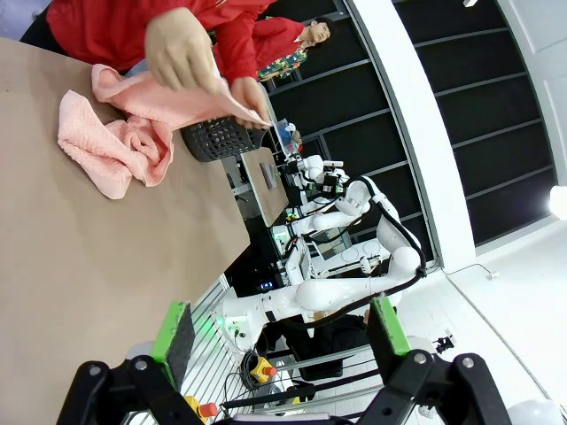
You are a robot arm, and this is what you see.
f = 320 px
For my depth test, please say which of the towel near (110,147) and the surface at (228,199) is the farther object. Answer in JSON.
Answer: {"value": "surface at (228,199)"}
